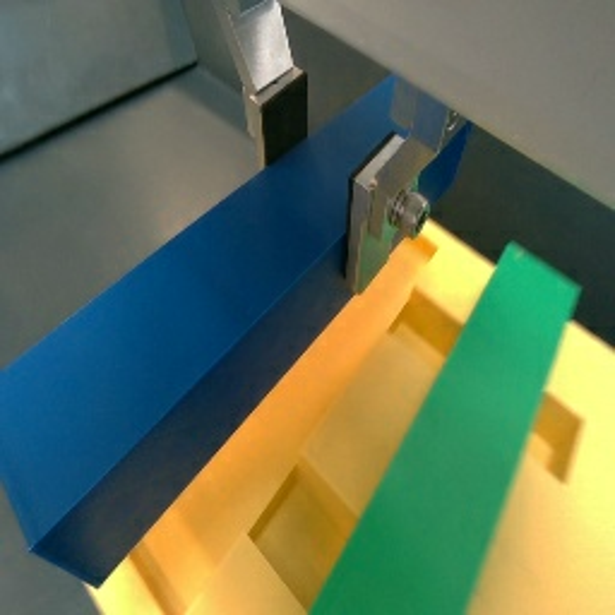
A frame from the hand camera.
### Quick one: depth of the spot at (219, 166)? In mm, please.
~346 mm

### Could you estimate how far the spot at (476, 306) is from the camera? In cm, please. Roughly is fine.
~18 cm

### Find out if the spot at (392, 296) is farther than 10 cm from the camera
yes

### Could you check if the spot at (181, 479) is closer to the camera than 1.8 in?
no

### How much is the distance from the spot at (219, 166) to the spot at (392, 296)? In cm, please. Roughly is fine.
~20 cm

